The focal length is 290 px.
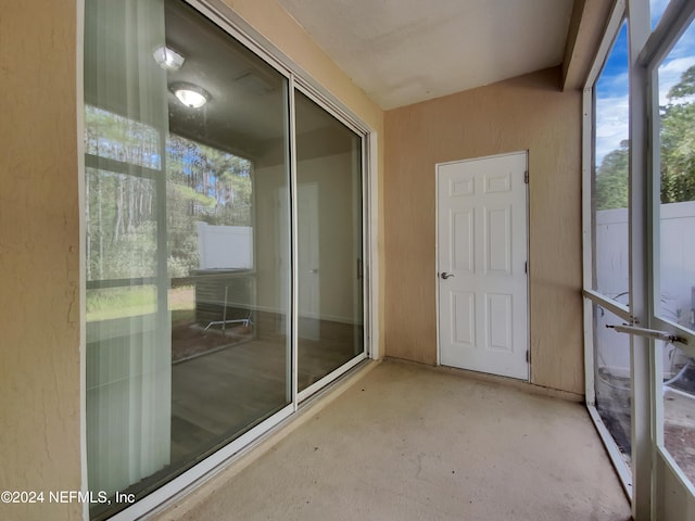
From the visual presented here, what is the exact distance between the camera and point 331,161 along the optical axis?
2662 mm

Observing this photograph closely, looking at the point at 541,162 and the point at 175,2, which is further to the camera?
the point at 541,162

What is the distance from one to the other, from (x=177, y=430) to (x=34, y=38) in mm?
1608

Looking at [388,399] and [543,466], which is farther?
[388,399]

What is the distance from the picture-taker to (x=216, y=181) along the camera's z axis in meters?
1.54

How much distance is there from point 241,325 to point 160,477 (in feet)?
2.50

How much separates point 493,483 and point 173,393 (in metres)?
1.65

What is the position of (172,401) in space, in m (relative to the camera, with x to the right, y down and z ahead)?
(-0.83, 0.66, 1.38)

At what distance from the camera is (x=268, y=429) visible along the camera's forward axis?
6.09ft

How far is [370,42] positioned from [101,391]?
2.63 meters

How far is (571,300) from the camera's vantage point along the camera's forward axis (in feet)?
7.79

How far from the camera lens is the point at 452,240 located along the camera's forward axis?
112 inches

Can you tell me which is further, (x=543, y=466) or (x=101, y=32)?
(x=543, y=466)

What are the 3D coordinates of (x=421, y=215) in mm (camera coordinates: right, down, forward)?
(763, -462, 2994)

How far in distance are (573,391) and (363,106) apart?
10.1 feet

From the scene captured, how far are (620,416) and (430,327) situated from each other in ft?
4.80

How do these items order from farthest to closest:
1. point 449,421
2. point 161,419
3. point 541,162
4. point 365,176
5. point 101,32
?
point 365,176, point 541,162, point 449,421, point 161,419, point 101,32

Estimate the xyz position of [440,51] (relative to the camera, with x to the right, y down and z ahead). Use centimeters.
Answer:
(72, -161, 225)

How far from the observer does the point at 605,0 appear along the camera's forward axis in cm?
151

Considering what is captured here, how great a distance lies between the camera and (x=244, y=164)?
1714 mm

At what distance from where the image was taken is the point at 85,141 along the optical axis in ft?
3.57

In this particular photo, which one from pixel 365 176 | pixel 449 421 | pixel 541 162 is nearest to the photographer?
pixel 449 421

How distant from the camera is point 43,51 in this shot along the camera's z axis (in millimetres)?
923
